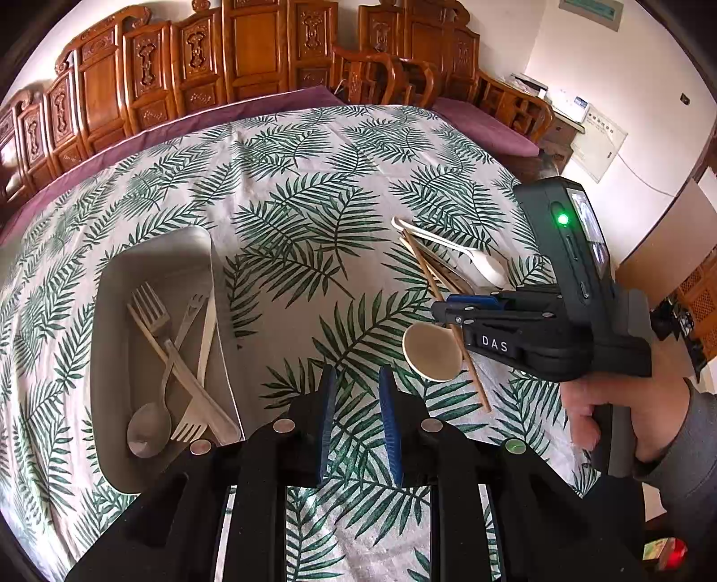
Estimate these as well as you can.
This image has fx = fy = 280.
**Question:** Tell me the distance between the spot at 472,447 and the spot at 396,540.
a. 231 mm b. 151 mm
**Answer:** b

**Question:** Does the spot at 559,365 or the spot at 492,455 sit farther from the camera?
a. the spot at 492,455 b. the spot at 559,365
**Answer:** b

**Question:** Has the spot at 412,164 got more than 700 mm of space between it and the camera?
a. Yes b. No
**Answer:** b

**Question:** The spot at 378,185 is less than 500 mm from camera, true?
a. No b. Yes
**Answer:** b

**Question:** please estimate depth for the spot at 472,447
a. 36 mm b. 69 mm c. 132 mm d. 254 mm
**Answer:** b

**Question:** depth of the spot at 396,540
a. 67 mm b. 145 mm
**Answer:** b

